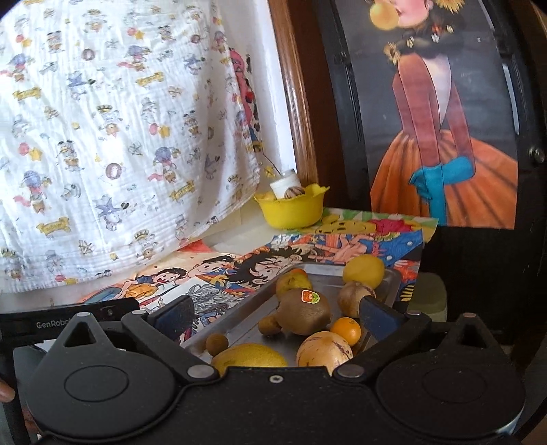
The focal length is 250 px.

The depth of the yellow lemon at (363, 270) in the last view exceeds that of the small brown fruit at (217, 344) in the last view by 62 mm.
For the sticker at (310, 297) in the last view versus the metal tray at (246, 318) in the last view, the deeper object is the metal tray.
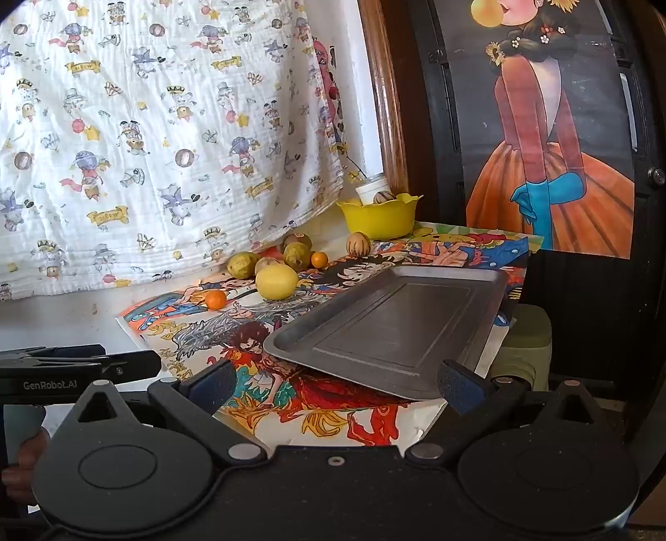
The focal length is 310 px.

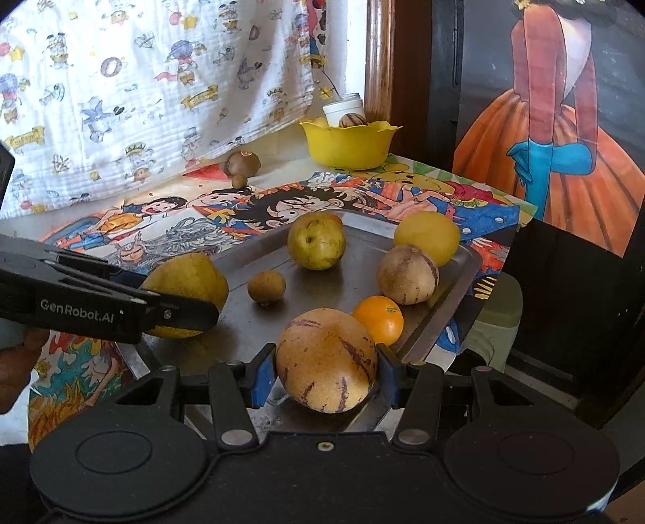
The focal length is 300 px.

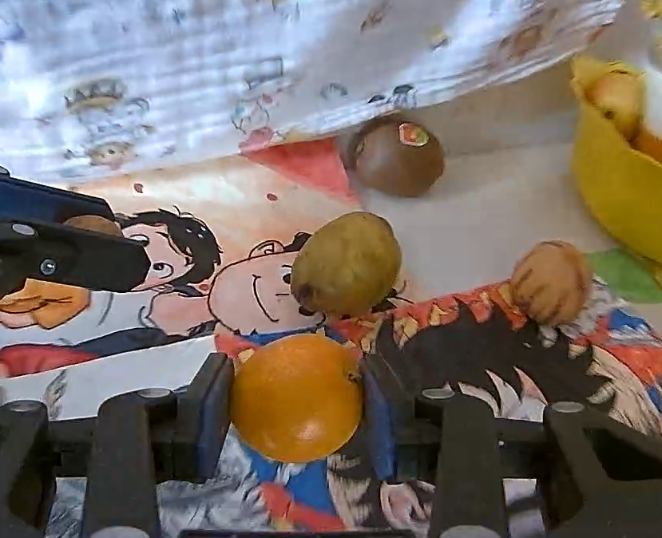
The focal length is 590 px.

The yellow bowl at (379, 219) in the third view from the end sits 702 mm from the camera.
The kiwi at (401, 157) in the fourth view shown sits 418 mm from the camera.
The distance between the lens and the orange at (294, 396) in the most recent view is 126 mm.
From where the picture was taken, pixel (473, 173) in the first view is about 668 mm away.
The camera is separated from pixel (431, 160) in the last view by 426 mm.
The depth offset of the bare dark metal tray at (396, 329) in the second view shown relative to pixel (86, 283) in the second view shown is -60 mm.
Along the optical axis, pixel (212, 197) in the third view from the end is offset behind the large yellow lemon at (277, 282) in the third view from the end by 87 mm.
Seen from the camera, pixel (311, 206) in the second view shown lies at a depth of 727 mm.
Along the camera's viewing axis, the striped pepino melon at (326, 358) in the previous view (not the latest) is 114 mm out.
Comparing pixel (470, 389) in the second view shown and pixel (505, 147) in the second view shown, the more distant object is pixel (505, 147) in the second view shown.
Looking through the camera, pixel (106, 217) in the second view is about 390 mm away.
